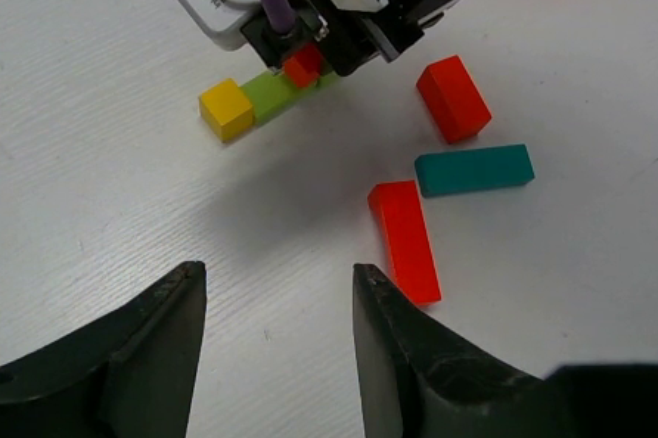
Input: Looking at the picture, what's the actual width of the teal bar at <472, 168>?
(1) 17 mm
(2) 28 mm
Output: (2)
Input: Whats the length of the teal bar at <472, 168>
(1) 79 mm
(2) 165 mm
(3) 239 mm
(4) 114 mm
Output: (1)
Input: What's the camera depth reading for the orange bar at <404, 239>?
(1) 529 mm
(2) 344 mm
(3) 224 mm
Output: (2)
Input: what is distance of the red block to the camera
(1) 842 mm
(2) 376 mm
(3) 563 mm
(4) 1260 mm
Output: (2)
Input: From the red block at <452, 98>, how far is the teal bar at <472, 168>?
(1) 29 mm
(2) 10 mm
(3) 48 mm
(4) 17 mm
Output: (3)
